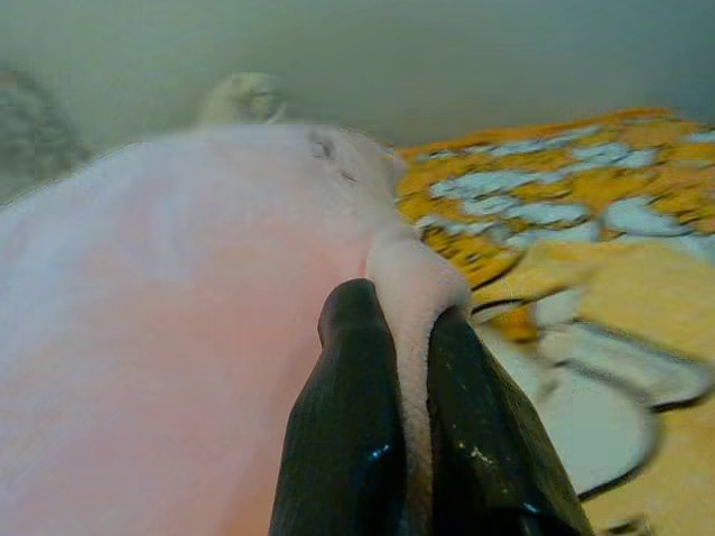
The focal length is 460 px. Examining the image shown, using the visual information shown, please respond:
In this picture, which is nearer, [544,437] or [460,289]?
[544,437]

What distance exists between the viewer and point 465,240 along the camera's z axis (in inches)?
25.80

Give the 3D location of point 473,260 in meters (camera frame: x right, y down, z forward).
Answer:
(0.147, -0.009, 0.582)

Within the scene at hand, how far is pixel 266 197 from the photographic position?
0.580ft

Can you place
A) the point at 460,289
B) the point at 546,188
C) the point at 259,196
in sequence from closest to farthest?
the point at 460,289 → the point at 259,196 → the point at 546,188

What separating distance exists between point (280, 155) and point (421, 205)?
0.676 m

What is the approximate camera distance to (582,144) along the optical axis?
1.018 m

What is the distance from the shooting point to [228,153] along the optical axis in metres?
0.204

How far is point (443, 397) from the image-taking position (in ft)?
0.198

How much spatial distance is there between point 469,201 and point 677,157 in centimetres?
42.0

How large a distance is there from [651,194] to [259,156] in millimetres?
750

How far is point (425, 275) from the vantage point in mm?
80

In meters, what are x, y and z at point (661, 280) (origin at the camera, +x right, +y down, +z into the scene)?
(0.282, 0.012, 0.423)

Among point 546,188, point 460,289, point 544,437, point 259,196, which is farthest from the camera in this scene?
point 546,188

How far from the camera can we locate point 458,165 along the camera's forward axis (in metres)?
1.040

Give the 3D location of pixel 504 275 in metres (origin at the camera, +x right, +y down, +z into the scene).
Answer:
(0.168, 0.008, 0.522)

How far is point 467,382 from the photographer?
61mm

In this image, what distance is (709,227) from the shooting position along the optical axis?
60.3 cm

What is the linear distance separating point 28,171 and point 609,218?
1124mm

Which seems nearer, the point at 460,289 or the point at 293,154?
the point at 460,289

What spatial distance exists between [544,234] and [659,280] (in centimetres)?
23.1

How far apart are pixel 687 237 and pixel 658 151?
0.401m

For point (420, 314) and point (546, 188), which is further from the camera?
point (546, 188)
